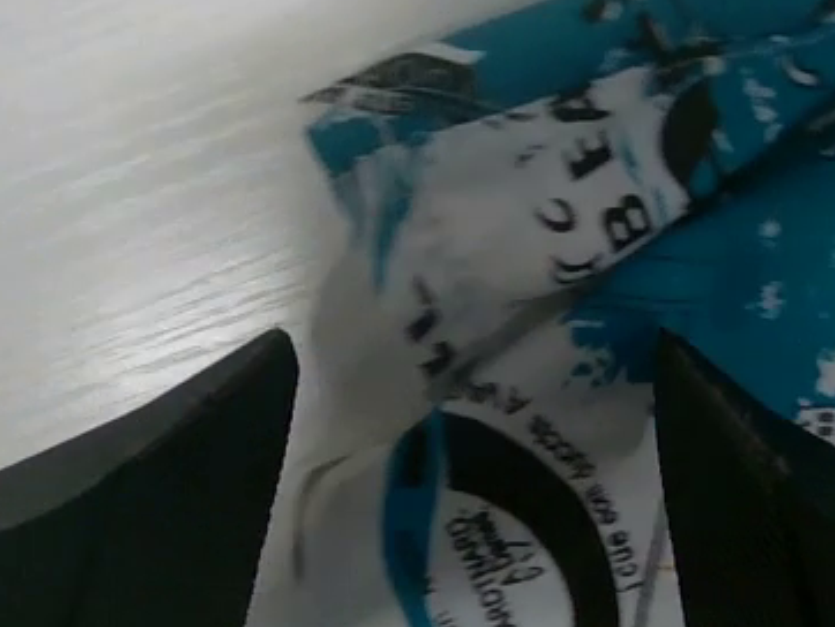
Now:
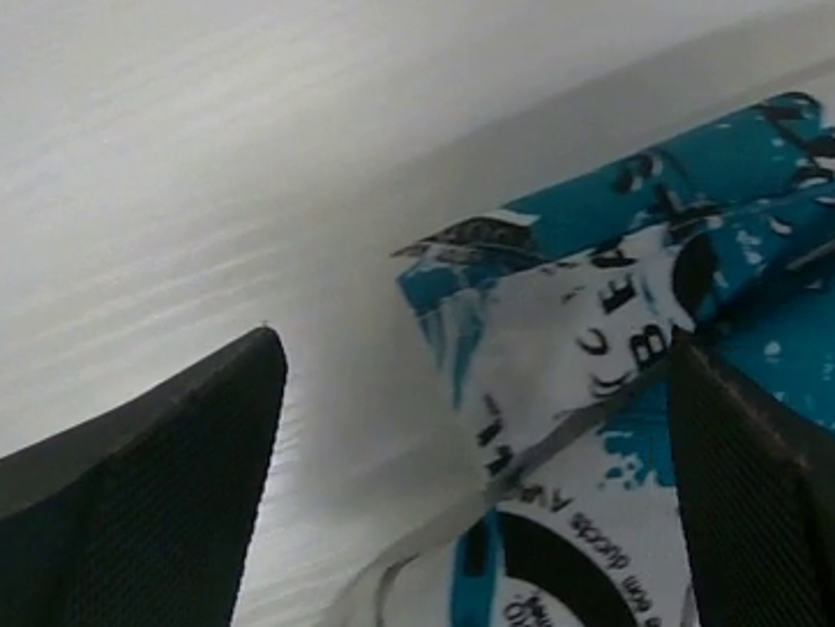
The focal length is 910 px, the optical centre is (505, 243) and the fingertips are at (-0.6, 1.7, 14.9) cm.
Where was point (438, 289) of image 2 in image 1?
[355, 145]
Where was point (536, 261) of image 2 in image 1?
[481, 111]
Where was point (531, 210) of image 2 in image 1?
[476, 46]
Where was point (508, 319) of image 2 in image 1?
[446, 184]
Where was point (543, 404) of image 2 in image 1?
[491, 291]
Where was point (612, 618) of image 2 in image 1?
[572, 532]
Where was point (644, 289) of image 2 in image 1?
[624, 151]
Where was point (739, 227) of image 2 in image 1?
[747, 73]
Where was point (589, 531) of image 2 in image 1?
[549, 436]
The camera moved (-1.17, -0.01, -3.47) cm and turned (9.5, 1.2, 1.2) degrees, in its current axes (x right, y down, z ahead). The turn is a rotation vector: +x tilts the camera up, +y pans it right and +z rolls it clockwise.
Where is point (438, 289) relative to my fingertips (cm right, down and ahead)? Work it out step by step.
Match in image 1: (355, 145)
Lens distortion: small
Corrected for the turn = (355, 145) rotated by (-9.5, -1.2, -1.2) degrees = (335, 300)
Disparity in x = 335 - 438 = -103 px
Pixels from centre = 335 - 505 = -170 px
Depth = (focal length * move right - pixels from centre * move ahead) / disparity = (910 * (-1.17) - (-170) * (-3.47)) / (-103) = (-1064.7 - 589.9) / (-103) = -1654.6 / (-103) = 16.1 cm
Right of the camera = (x - centre x) * depth / focal length = (438 - 505) * 16.1 / 910 = -1.2 cm
Down from the camera = (y - centre y) * depth / focal length = (289 - 243) * 16.1 / 910 = 0.8 cm
From the fingertips = (right, down, depth) - fingertips = (-1.2, 0.8, 16.1) - (-0.6, 1.7, 14.9) = (-0.6, -0.9, 1.2) cm
Would closing now pinch that exact spot? maybe
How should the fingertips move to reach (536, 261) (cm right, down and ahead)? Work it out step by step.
Match in image 1: (481, 111)
Lens distortion: small
Corrected for the turn = (481, 111) rotated by (-9.5, -1.2, -1.2) degrees = (461, 263)
Disparity in x = 461 - 536 = -75 px
Pixels from centre = 461 - 505 = -44 px
Depth = (focal length * move right - pixels from centre * move ahead) / disparity = (910 * (-1.17) - (-44) * (-3.47)) / (-75) = (-1064.7 - 152.68) / (-75) = -1217.38 / (-75) = 16.2 cm
Right of the camera = (x - centre x) * depth / focal length = (536 - 505) * 16.2 / 910 = 0.6 cm
Down from the camera = (y - centre y) * depth / focal length = (261 - 243) * 16.2 / 910 = 0.3 cm
From the fingertips = (right, down, depth) - fingertips = (0.6, 0.3, 16.2) - (-0.6, 1.7, 14.9) = (1.2, -1.4, 1.3) cm
Would closing now pinch that exact spot? no
